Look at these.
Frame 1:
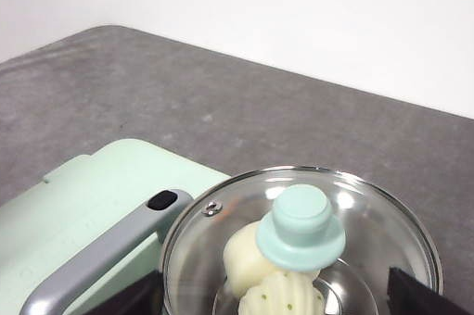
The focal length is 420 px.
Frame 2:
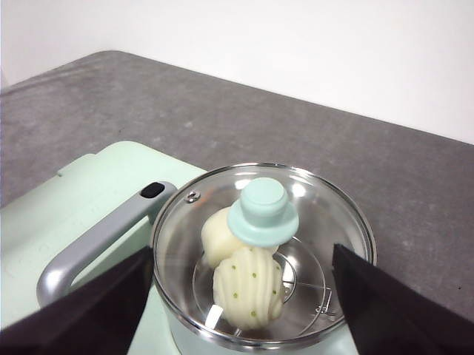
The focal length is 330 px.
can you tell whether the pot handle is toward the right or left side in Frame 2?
left
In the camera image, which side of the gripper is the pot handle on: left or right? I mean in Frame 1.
left
